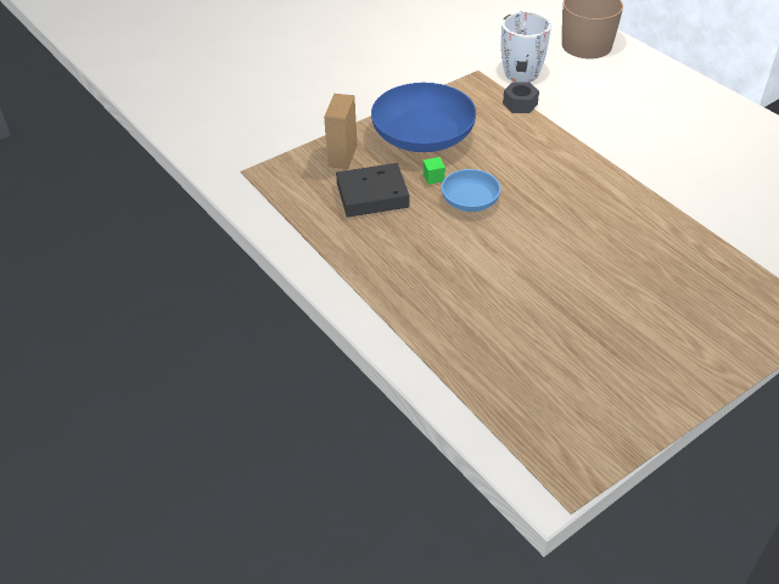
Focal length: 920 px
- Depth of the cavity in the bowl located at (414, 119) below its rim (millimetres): 26
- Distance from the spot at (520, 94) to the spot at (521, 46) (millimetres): 58
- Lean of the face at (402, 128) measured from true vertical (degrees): 90
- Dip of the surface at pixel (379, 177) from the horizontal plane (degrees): 2
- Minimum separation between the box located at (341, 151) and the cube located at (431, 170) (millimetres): 88
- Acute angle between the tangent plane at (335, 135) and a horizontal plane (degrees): 90
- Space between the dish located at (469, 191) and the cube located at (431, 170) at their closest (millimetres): 8
